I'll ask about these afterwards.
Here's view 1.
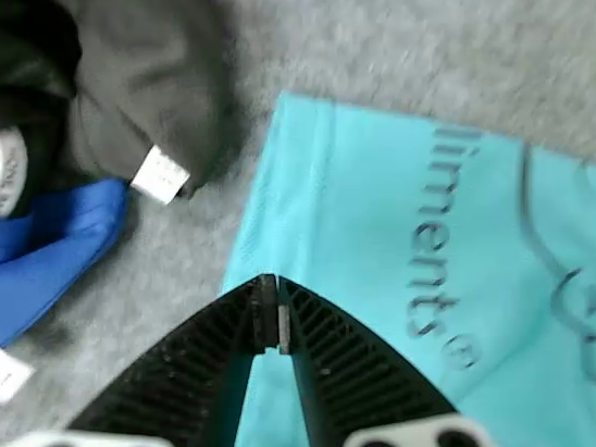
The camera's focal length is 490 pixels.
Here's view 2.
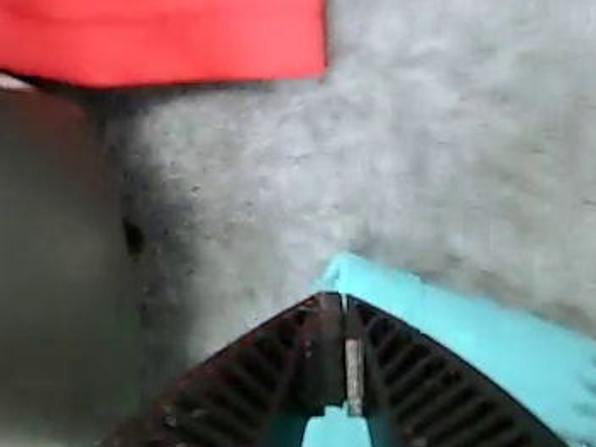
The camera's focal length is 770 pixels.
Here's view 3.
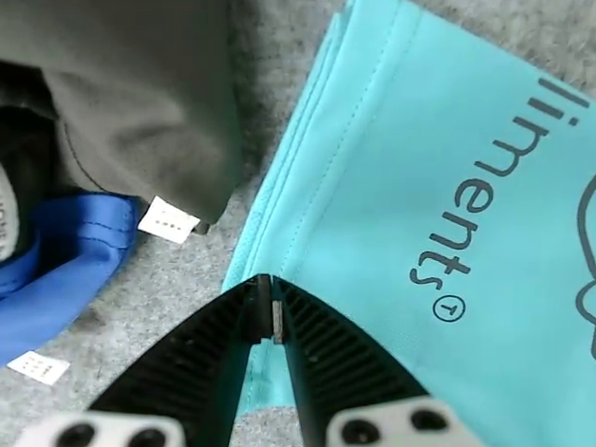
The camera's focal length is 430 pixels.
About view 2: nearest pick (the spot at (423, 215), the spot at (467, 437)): The spot at (467, 437).
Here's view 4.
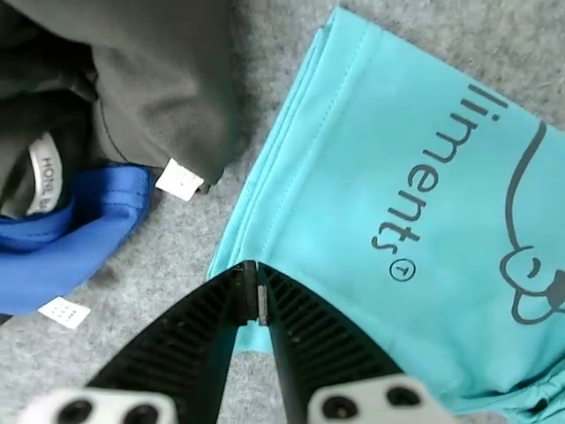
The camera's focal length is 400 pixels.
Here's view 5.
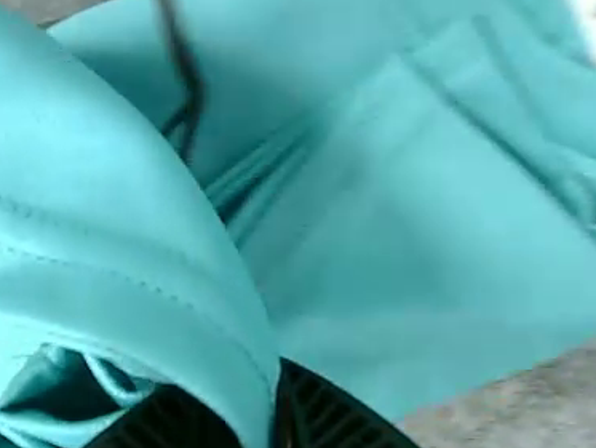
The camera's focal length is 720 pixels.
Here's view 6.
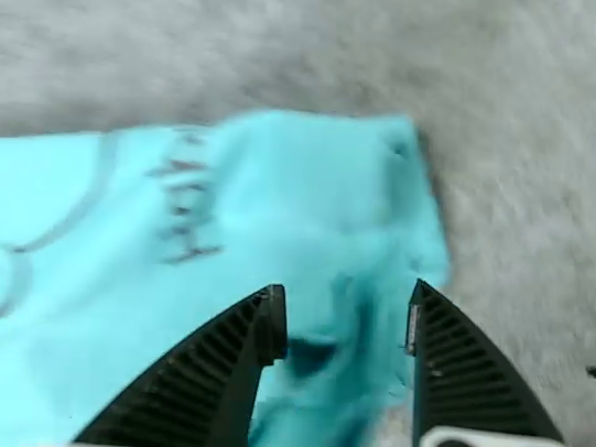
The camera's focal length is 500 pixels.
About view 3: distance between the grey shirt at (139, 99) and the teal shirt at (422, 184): 0.09 m.
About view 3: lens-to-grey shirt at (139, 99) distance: 0.09 m.
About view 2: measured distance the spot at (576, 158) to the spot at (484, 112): 0.02 m.
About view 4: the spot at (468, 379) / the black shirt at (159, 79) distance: 0.20 m.
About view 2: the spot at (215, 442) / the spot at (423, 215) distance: 0.08 m.
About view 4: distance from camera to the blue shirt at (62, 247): 0.16 m.
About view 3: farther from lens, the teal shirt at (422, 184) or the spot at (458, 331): The spot at (458, 331).
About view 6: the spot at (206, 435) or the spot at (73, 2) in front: The spot at (206, 435).
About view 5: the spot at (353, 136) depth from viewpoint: 0.18 m.
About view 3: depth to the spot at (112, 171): 0.12 m.
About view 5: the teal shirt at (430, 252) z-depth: 0.18 m.
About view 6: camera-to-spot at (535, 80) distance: 0.20 m.
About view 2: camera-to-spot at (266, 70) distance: 0.16 m.
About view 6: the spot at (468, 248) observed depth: 0.21 m.
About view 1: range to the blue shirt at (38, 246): 0.18 m.
